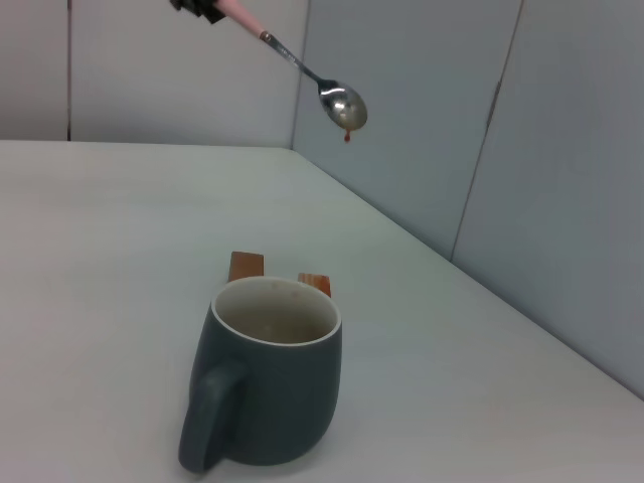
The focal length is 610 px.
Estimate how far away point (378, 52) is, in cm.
80.2
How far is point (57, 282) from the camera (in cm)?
51.3
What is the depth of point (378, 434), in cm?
41.2
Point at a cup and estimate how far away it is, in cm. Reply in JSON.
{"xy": [271, 387], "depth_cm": 33.6}
